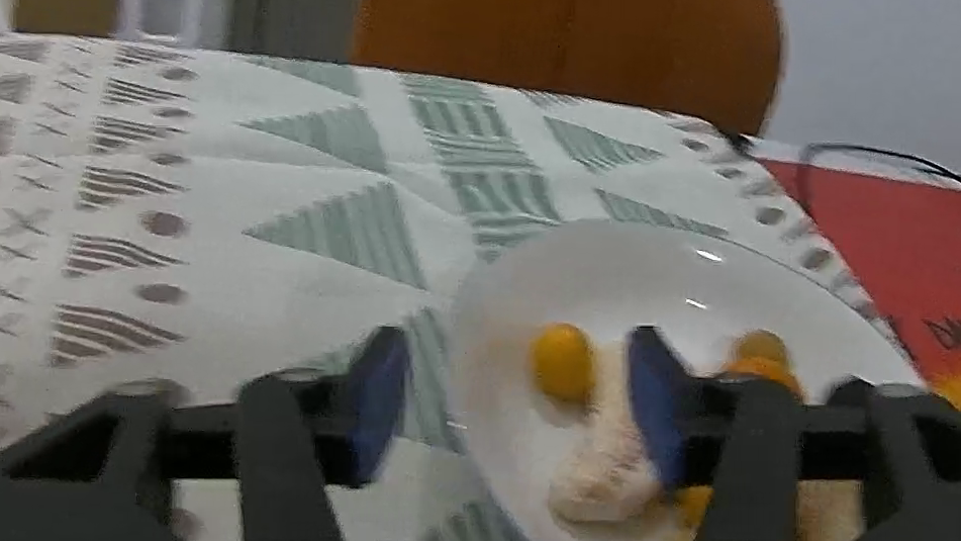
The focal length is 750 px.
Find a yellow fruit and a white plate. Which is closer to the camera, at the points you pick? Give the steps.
Yellow fruit: pixel (564, 363), depth ≈ 26.5 cm
White plate: pixel (603, 276), depth ≈ 30.7 cm
Comparison: 26.5 < 30.7
Answer: yellow fruit
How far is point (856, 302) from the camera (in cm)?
36.1
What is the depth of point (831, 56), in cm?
112.5
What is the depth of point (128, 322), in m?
0.236
